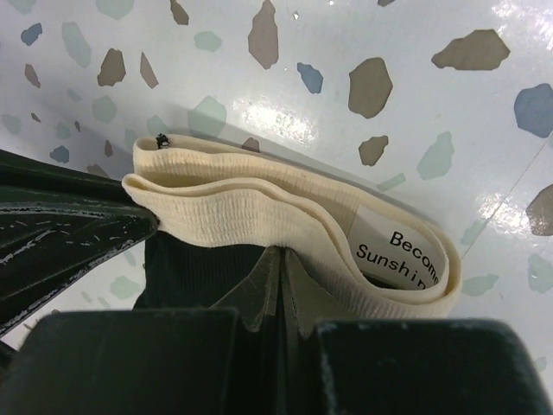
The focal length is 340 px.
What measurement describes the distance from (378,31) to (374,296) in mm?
83

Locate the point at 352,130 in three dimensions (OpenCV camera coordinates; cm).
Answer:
(2.4, -2.9, 12.1)

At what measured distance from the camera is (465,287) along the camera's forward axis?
5.12 inches

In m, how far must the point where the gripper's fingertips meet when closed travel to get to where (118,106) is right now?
0.099

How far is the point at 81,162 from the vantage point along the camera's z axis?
7.02 inches

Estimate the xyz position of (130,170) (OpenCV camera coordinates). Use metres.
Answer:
(-0.076, -0.021, 0.168)

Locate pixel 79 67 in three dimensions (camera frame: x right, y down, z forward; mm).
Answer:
(-92, -66, 152)

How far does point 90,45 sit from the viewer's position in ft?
0.477

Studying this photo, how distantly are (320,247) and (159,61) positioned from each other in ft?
0.324

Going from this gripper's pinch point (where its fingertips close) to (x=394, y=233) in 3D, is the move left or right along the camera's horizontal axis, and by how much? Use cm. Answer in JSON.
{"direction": "right", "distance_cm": 4.2}

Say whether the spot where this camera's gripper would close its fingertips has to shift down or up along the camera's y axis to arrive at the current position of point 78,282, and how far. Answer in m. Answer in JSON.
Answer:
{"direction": "down", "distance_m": 0.029}

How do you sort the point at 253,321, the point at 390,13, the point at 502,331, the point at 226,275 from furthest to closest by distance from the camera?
the point at 226,275
the point at 390,13
the point at 253,321
the point at 502,331

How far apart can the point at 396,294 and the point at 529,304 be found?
5.8 cm

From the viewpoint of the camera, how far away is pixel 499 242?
118mm

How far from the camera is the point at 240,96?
0.428 feet

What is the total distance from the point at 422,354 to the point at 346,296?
85mm

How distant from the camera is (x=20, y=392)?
0.030m

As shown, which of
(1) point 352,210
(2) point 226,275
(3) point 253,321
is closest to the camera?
(3) point 253,321

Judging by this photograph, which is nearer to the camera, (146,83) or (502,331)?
(502,331)

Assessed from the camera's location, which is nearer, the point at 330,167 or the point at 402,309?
the point at 402,309

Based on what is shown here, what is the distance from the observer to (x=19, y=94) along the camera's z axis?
174mm

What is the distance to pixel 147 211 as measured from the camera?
0.135 metres

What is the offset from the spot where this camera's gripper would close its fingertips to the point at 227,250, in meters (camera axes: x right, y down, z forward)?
(-0.024, -0.001, 0.007)

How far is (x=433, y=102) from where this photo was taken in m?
0.108

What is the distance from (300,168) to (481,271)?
78 mm

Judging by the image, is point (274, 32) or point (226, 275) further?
point (226, 275)

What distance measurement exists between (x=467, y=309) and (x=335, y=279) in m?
0.060
